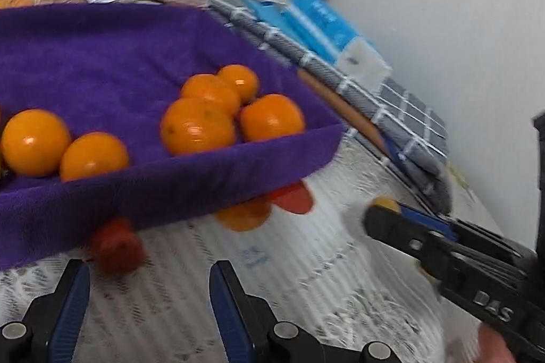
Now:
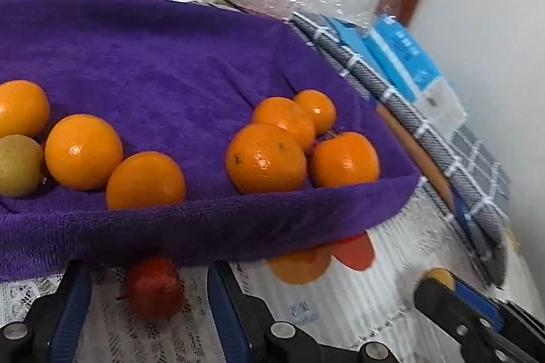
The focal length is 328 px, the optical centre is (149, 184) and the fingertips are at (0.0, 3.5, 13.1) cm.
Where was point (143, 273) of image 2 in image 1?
[105, 234]
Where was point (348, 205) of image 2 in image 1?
[279, 156]
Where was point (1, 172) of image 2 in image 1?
out of view
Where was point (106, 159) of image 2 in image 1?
[57, 144]
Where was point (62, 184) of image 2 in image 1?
[20, 173]
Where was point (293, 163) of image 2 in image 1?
[221, 127]
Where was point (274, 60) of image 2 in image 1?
[196, 43]
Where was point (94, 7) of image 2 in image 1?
[24, 18]
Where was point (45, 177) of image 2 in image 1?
[5, 170]
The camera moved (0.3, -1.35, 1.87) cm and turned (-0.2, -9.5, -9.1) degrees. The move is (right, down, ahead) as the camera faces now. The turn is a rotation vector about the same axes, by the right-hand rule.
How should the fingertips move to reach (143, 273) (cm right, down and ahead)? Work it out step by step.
Same point in image 1: (105, 234)
Lens distortion: small
Corrected for the turn = (105, 234) rotated by (0.2, 9.5, 9.1) degrees = (152, 229)
Shift in y = 229 - 273 = -44 px
Pixels from centre = 229 - 184 = 45 px
Depth = (focal length × move down - pixels from centre × move ahead) / shift = (328 × (-1.35) - 45 × 1.87) / (-44) = (-442.8 - 84.15) / (-44) = -526.95 / (-44) = 12.0 cm
Right of the camera = (x - centre x) × depth / focal length = (143 - 149) × 12.0 / 328 = -0.2 cm
Down from the camera = (y - centre y) × depth / focal length = (273 - 184) × 12.0 / 328 = 3.3 cm
From the fingertips = (right, down, depth) - fingertips = (-0.2, 3.3, 12.0) - (0.0, 3.5, 13.1) = (-0.2, -0.2, -1.1) cm
If I closed now, would that point be between the fingertips? yes
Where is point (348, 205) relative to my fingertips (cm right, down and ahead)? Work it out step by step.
Same point in image 1: (279, 156)
Lens distortion: too large to triangulate
Estimated depth ≈ 13.7 cm
Right of the camera ≈ 9.6 cm
Down from the camera ≈ 1.0 cm
From the fingertips = (right, down, depth) - fingertips = (9.6, 1.0, 13.7) - (0.0, 3.5, 13.1) = (9.6, -2.5, 0.6) cm
If I closed now, would that point be between the fingertips? no
